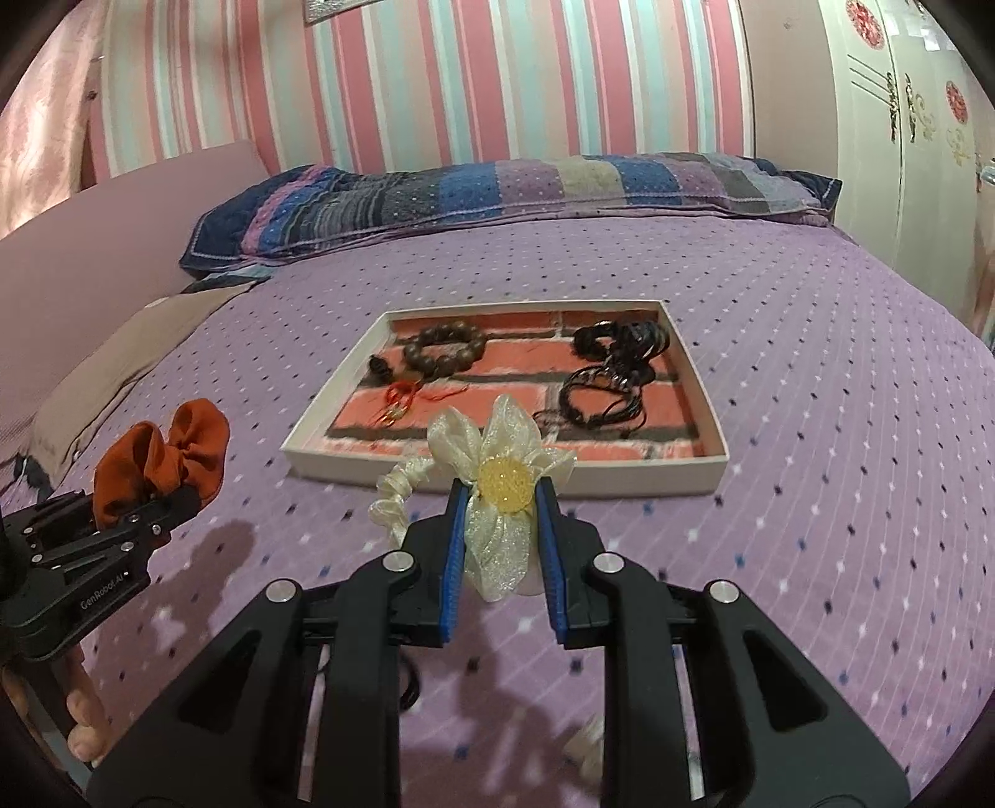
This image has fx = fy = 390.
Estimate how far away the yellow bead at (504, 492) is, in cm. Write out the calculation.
Real span ~ 1.7 cm
Edge pixels: (502, 512), (510, 457)
Span in pixels = sqrt((510 - 502)**2 + (512 - 457)**2) = 56 px
Distance = focal length * real span / span in pixels = 390 * 1.7 / 56 = 11.8 cm
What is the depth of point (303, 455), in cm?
27.5
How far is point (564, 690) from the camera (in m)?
0.149
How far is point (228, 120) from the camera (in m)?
1.148
